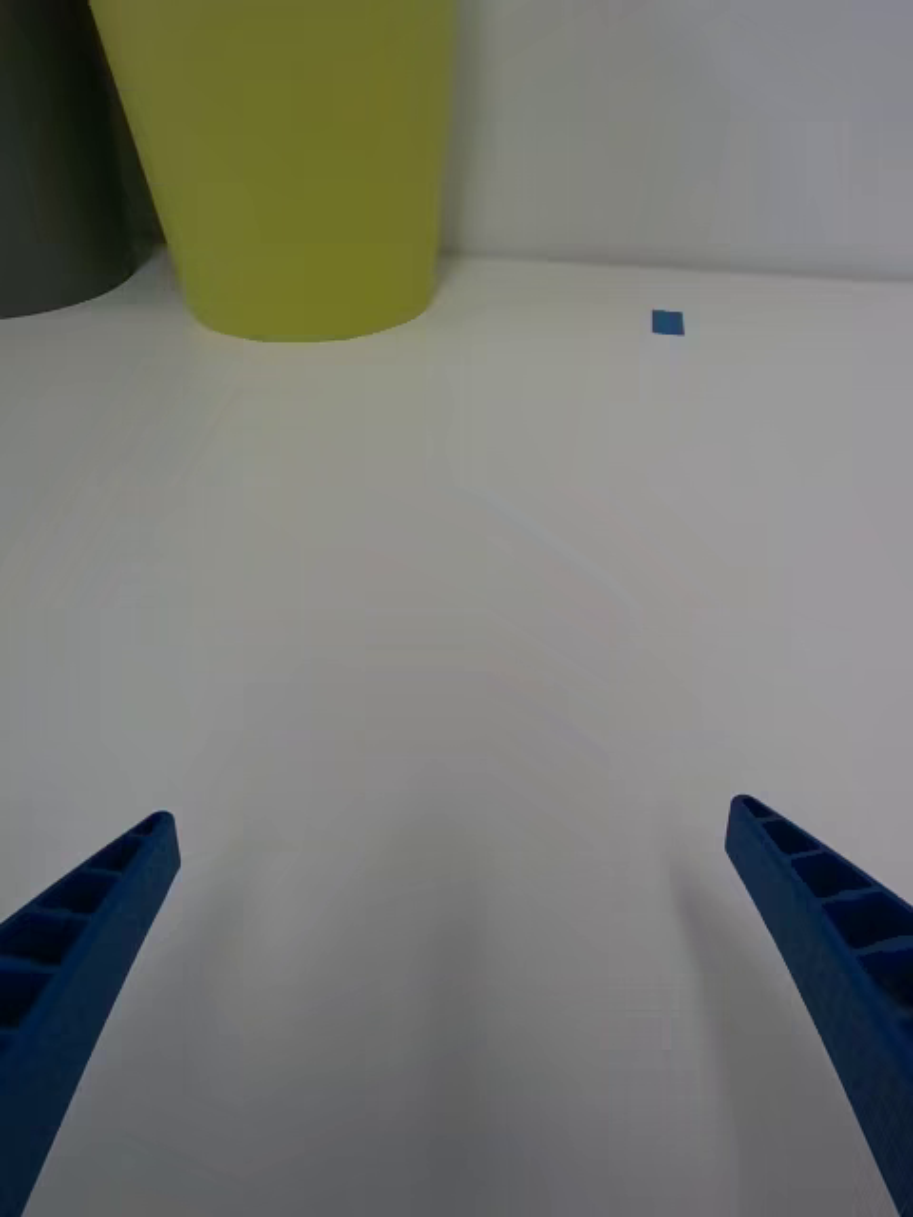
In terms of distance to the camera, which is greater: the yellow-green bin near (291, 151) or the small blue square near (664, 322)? The small blue square.
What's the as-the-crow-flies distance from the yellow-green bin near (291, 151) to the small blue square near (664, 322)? 9.4 inches.
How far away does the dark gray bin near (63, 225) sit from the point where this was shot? 17.2 inches.
